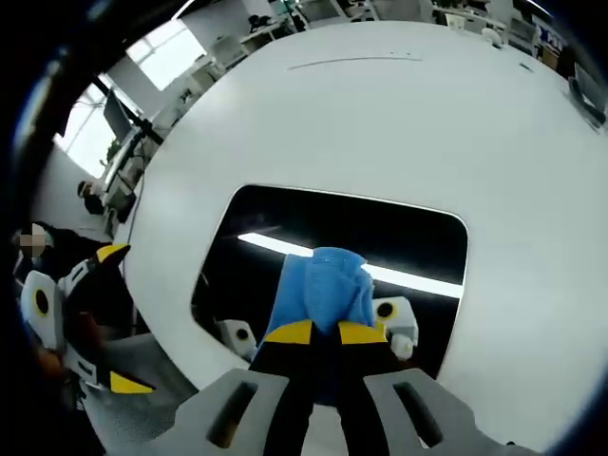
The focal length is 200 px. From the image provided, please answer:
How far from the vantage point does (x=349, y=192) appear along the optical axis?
0.558 ft

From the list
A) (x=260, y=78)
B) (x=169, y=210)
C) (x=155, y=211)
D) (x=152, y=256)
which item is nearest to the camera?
(x=152, y=256)

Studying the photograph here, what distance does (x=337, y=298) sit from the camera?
0.10 m

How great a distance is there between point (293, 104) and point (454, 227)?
273mm

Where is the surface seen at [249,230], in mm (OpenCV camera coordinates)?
(-63, -1, 183)

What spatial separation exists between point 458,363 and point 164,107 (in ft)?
17.15

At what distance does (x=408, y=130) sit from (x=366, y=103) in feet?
0.25

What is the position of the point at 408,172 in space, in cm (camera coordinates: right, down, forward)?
(8.2, -5.3, 15.9)

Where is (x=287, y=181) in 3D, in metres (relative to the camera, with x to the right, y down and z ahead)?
(-0.028, -0.051, 0.198)

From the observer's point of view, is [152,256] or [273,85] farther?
[273,85]

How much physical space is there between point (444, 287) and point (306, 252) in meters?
0.11

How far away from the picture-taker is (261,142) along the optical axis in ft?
0.80

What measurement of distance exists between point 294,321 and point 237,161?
0.22 metres

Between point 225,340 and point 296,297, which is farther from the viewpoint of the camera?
point 225,340

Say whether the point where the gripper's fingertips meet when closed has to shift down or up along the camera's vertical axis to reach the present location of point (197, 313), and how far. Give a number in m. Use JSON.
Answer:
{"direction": "down", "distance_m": 0.029}

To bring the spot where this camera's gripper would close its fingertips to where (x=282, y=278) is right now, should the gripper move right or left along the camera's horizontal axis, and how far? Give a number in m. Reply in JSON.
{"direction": "left", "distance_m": 0.034}

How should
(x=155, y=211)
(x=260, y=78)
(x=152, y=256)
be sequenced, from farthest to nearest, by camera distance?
(x=260, y=78), (x=155, y=211), (x=152, y=256)

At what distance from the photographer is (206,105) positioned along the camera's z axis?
0.45m

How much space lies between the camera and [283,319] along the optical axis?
0.12 meters

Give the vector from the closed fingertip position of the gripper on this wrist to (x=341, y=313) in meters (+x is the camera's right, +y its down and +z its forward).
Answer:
(0.003, -0.010, -0.025)

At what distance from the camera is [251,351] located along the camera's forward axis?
0.14m

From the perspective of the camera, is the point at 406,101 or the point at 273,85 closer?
the point at 406,101

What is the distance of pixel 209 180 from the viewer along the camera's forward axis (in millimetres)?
253

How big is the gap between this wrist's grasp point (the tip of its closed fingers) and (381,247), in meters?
0.06

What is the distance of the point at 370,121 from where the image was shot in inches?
7.75

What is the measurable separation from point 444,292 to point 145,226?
1.535ft

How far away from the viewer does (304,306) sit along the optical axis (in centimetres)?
11.2
